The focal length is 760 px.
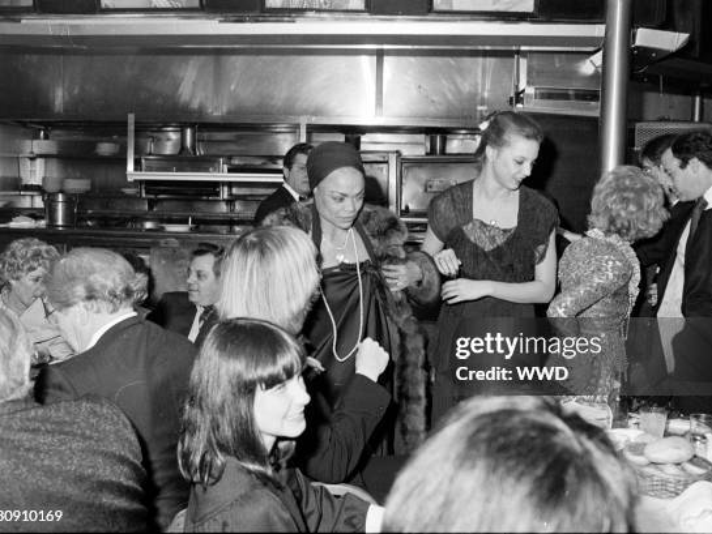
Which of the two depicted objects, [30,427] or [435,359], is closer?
[30,427]

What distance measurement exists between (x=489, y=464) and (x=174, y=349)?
149 centimetres

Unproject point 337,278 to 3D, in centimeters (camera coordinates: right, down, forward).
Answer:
(-7, 4, 281)

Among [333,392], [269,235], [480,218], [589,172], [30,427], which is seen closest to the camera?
[30,427]

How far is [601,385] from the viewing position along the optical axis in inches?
110

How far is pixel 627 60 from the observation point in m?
4.64

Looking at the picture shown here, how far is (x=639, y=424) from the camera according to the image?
7.97 feet

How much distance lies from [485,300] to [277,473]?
1.59m

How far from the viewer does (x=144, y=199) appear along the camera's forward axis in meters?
8.72

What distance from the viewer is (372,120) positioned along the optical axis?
27.3 ft

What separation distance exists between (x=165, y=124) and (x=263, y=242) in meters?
6.70

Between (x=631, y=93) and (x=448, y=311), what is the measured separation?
6.80m

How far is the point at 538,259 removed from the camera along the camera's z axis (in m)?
3.19

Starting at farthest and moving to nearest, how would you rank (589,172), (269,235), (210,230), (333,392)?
(210,230)
(589,172)
(333,392)
(269,235)

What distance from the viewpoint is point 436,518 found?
904 mm

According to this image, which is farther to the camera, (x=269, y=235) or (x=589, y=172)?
(x=589, y=172)

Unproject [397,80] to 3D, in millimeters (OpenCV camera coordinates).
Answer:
(484, -2161, 8759)

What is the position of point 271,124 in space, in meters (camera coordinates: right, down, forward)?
(-0.93, -1.56, 8.34)

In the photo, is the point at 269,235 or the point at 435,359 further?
the point at 435,359

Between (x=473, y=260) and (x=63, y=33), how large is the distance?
431 cm

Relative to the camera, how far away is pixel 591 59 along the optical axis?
5.31 m

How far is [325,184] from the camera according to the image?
279 centimetres

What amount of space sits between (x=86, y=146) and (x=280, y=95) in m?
2.31
